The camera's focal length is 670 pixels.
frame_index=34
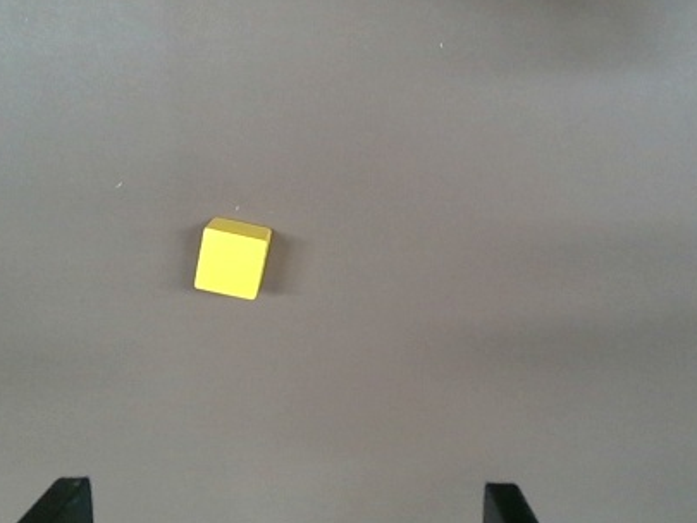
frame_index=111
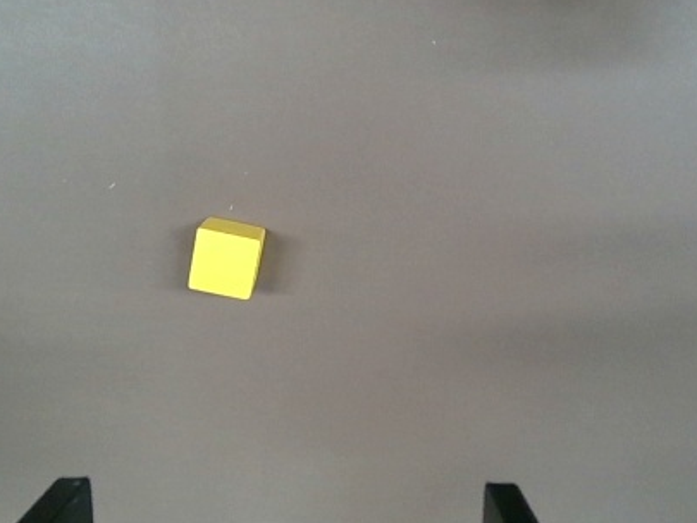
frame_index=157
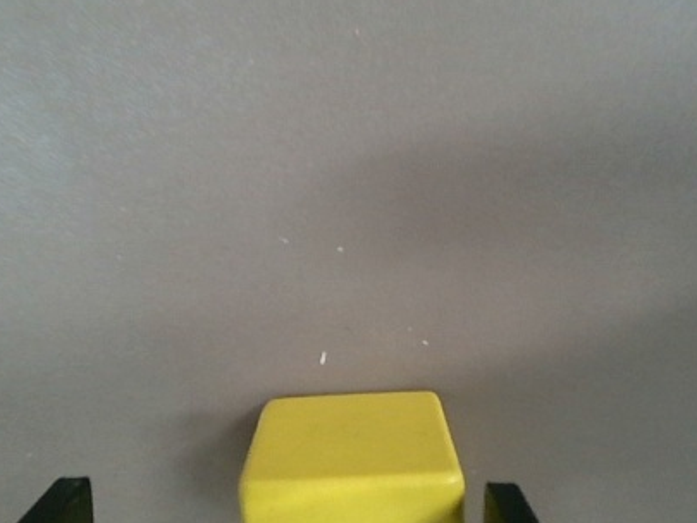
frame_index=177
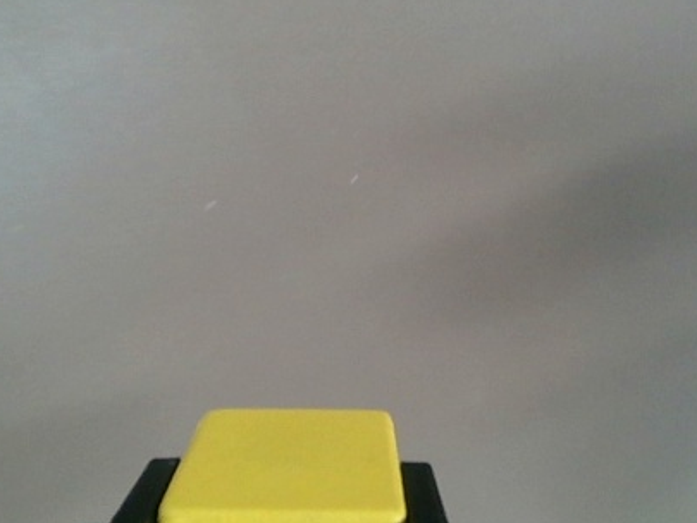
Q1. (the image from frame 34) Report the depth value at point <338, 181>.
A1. 55.2 cm

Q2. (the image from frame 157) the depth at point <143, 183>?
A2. 18.0 cm

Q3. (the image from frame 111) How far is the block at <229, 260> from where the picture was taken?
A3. 51.4 cm

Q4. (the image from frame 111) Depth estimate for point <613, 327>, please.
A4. 58.8 cm

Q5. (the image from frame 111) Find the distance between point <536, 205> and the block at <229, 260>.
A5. 25.7 cm

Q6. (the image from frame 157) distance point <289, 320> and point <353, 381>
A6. 2.5 cm

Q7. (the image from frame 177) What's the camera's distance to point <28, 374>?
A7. 46.7 cm

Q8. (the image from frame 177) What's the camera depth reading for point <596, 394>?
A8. 51.3 cm

